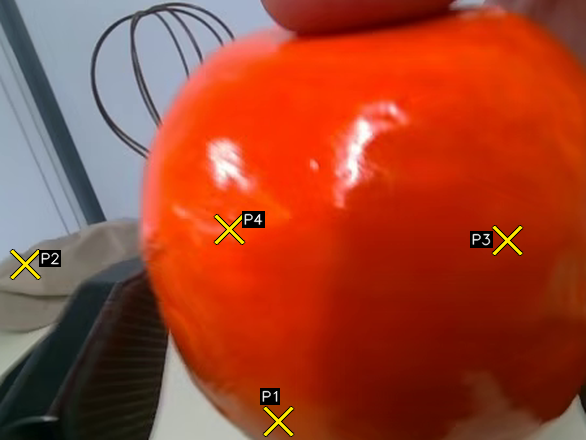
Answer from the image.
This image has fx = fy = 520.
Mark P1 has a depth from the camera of 63 mm.
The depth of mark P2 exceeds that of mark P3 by 519 mm.
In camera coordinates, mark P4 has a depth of 57 mm.
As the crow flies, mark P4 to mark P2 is 597 mm.
